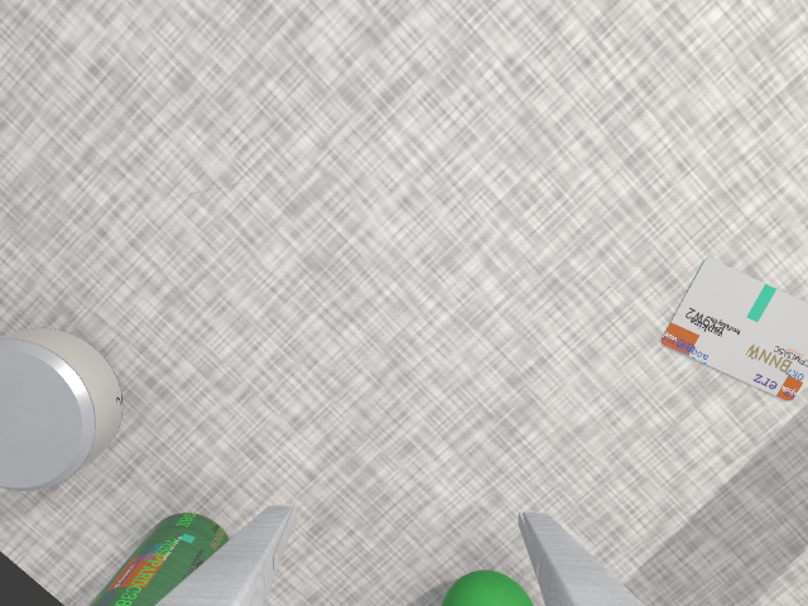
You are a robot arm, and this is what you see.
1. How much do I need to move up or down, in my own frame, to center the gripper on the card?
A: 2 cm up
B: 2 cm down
A
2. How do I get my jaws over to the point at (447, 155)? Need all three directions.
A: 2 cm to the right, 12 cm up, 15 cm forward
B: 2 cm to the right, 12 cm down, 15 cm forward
A
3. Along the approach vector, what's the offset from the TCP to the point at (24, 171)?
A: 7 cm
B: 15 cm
B
